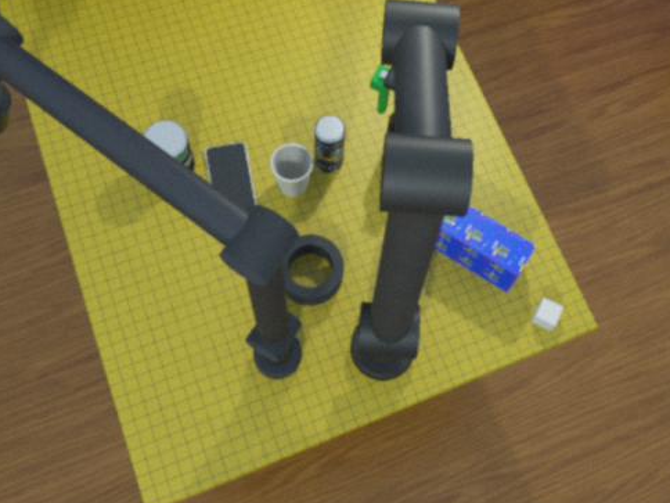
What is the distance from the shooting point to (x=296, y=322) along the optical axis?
130.4 cm

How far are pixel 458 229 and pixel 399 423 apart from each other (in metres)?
0.751

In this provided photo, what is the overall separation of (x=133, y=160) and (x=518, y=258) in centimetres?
70.8

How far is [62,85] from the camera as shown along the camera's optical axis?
1030 mm

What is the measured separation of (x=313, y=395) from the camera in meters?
1.450

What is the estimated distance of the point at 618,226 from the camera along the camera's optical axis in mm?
2229

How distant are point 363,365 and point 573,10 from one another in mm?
1508

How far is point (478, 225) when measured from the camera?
1.452m

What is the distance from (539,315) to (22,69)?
89.2 cm

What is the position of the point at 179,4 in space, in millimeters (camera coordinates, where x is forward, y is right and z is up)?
(1696, -305, 483)

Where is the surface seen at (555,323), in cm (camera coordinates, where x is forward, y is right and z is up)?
(145.9, 37.8, -12.4)

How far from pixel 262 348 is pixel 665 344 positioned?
1.263m

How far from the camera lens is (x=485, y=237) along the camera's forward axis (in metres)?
1.445

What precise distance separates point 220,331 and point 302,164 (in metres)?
0.324

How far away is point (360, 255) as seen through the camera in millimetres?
1532

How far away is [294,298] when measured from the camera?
148.2 centimetres

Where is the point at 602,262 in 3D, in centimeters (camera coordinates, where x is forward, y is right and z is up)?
(219.5, 69.7, -3.1)

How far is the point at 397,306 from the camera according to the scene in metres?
1.178
